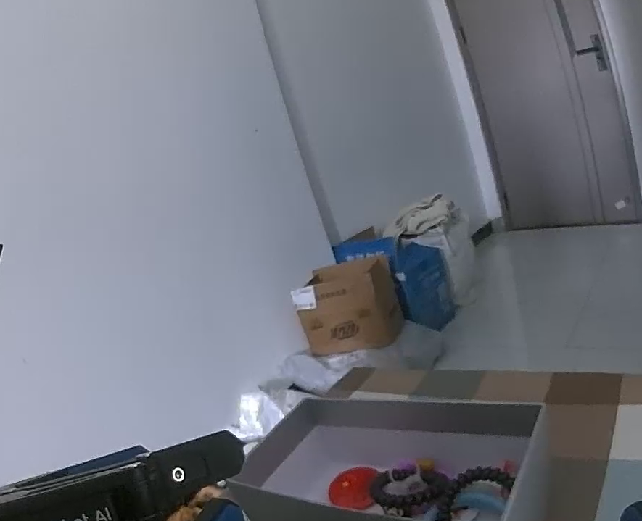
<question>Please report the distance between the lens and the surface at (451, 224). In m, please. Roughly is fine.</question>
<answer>The camera is 1.6m from the surface at (451, 224).</answer>
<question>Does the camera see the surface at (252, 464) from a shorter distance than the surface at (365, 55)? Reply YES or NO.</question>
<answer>YES</answer>
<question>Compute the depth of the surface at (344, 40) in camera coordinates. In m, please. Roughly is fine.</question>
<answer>Estimated at 1.7m.</answer>
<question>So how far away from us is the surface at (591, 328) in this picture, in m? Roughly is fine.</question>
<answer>Around 1.2m.</answer>
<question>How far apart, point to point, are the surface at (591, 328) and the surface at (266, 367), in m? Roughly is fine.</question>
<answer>~1.0m</answer>
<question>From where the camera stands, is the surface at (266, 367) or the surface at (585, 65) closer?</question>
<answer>That's the surface at (266, 367).</answer>
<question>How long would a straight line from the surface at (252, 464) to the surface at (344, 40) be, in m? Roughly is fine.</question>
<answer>Roughly 1.8m.</answer>
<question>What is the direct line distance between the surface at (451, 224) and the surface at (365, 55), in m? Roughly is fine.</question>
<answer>Looks like 0.9m.</answer>
